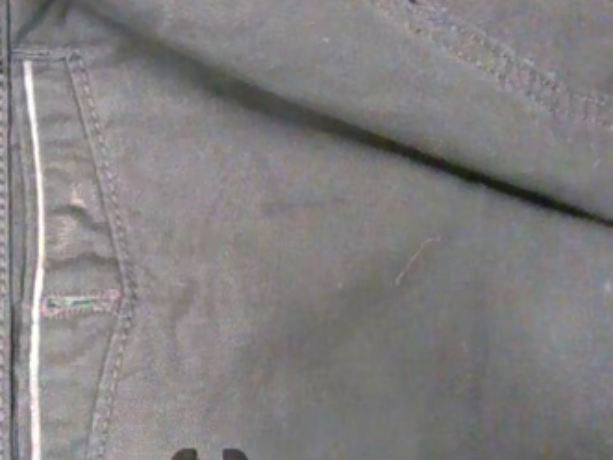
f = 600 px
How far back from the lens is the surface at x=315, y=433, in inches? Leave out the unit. 7
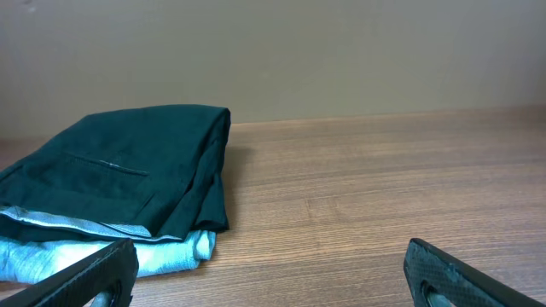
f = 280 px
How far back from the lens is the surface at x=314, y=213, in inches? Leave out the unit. 14
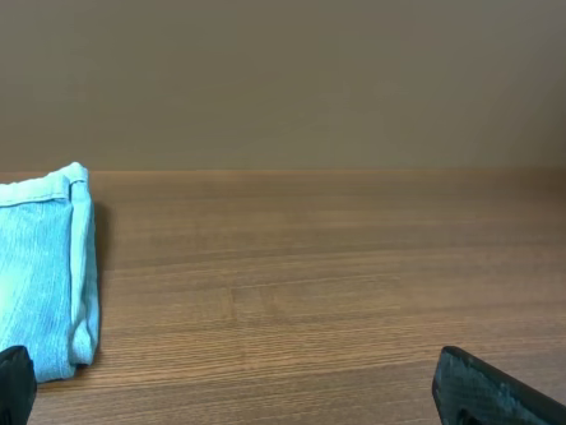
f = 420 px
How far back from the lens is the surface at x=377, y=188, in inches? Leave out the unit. 25
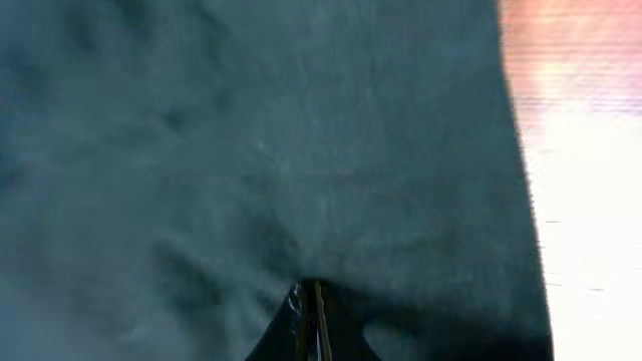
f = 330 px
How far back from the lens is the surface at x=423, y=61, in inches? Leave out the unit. 3
